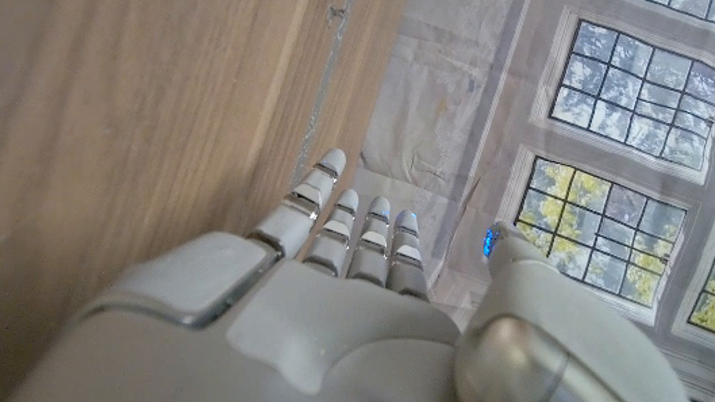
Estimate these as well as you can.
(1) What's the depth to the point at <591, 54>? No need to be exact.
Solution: 47 cm
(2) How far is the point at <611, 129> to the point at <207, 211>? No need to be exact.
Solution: 59 cm
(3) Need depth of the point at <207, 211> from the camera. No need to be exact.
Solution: 17 cm
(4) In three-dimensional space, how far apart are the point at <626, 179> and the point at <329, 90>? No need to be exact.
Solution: 50 cm
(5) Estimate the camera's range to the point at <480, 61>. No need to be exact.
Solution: 50 cm
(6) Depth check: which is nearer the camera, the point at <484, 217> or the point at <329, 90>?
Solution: the point at <329, 90>
